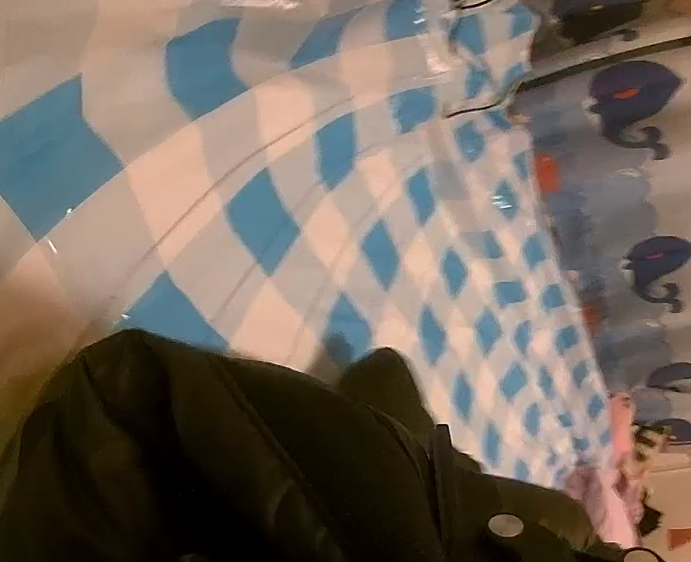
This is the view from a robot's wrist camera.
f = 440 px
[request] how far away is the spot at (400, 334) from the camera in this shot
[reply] approx. 40.1 cm
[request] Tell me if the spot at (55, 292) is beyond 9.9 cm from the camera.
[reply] yes
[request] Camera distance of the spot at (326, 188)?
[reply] approx. 34.3 cm
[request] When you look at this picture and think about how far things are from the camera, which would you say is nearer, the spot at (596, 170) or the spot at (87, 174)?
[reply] the spot at (87, 174)
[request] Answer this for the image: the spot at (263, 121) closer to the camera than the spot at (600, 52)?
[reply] yes
